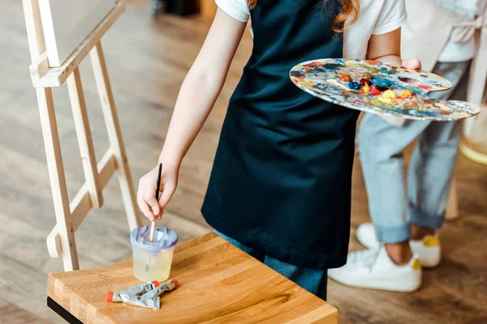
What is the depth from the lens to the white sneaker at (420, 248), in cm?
345.5
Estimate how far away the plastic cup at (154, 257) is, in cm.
222.1
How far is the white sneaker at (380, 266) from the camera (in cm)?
331.4
